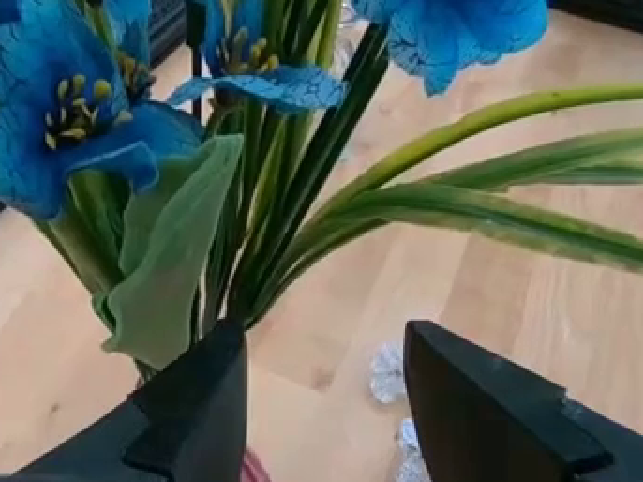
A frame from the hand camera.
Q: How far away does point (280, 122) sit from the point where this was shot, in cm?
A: approximately 11.9cm
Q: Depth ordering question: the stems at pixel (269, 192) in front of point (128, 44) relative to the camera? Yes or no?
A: no
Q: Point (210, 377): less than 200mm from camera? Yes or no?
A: yes
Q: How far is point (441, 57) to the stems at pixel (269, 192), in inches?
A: approximately 1.8in
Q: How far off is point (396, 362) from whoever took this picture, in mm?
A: approximately 364mm
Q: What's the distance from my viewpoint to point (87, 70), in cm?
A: approximately 7.5cm
